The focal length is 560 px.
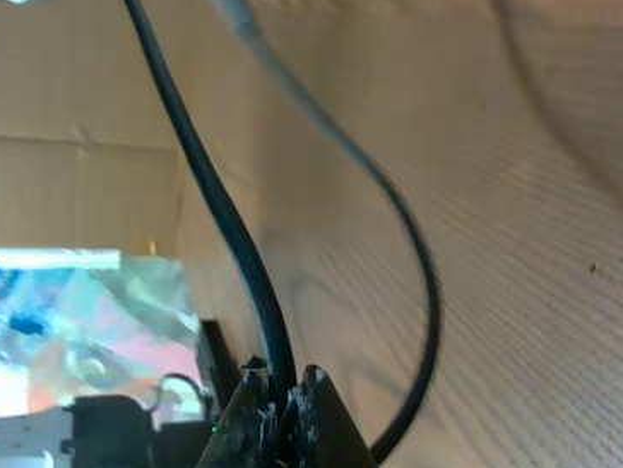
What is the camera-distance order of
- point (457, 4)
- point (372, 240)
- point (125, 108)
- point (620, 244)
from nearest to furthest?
point (620, 244), point (457, 4), point (372, 240), point (125, 108)

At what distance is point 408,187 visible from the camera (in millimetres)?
297

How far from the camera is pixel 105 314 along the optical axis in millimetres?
1066

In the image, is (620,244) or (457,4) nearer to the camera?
(620,244)

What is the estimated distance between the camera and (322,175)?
1.326ft

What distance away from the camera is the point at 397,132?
308 millimetres

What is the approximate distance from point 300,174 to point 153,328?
2.540 ft

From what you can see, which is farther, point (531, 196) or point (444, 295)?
point (444, 295)

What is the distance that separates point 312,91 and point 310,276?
14.2cm

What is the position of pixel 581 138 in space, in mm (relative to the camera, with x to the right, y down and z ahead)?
(92, -33, 195)

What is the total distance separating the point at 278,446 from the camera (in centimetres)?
7.3

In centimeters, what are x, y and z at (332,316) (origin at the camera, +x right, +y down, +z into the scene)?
(1.4, 5.6, 38.2)

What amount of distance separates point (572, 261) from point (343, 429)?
151mm

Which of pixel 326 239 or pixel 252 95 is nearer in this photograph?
pixel 326 239

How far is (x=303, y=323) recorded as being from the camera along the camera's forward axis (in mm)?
430

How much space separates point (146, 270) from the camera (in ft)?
3.483

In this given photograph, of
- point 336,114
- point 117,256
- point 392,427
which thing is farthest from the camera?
point 117,256

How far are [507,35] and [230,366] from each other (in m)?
0.489

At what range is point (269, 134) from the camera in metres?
0.528

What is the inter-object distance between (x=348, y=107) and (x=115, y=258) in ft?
2.532

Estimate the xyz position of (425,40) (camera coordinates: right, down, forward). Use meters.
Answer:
(0.058, -0.099, 0.284)

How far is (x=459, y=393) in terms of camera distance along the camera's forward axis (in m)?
0.254

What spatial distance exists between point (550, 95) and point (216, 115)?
0.593 metres
